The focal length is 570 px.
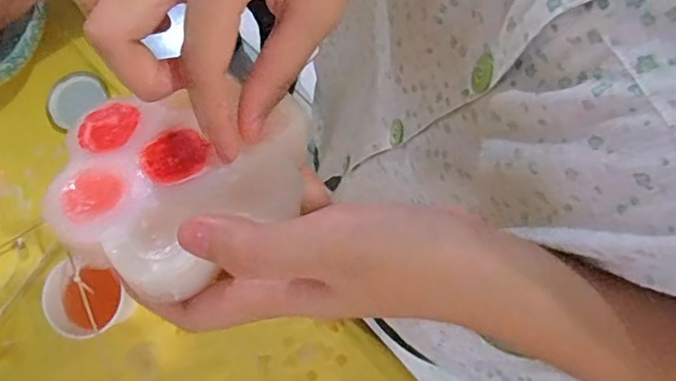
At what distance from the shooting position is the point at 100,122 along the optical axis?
10.13 inches

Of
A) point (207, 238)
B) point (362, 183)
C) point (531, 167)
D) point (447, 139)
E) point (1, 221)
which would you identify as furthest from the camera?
point (1, 221)

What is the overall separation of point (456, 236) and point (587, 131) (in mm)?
64

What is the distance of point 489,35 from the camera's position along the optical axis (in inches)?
10.06

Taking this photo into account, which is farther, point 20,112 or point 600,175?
point 20,112

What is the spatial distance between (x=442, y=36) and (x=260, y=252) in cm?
15.9

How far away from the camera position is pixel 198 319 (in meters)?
0.226

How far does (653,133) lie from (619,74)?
22mm

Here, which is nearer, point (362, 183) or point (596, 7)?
point (596, 7)

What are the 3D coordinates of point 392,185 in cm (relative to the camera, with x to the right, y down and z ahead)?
(3.3, -0.4, 37.6)

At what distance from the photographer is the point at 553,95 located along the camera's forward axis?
225 mm

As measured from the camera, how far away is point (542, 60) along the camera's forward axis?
233mm

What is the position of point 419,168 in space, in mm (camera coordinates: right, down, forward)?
(45, -13, 338)

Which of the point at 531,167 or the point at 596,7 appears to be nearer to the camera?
the point at 596,7

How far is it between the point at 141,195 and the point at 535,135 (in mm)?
164

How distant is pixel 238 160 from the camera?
236 mm

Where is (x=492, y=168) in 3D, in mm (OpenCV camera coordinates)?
(70, -10, 275)

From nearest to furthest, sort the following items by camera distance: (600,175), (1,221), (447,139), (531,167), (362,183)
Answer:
(600,175), (531,167), (447,139), (362,183), (1,221)

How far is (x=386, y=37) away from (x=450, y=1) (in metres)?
0.077

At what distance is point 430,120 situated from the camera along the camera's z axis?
1.039ft

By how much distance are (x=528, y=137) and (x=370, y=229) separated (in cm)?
9.5

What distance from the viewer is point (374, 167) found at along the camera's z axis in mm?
391

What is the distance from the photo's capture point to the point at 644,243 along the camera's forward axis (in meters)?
0.209
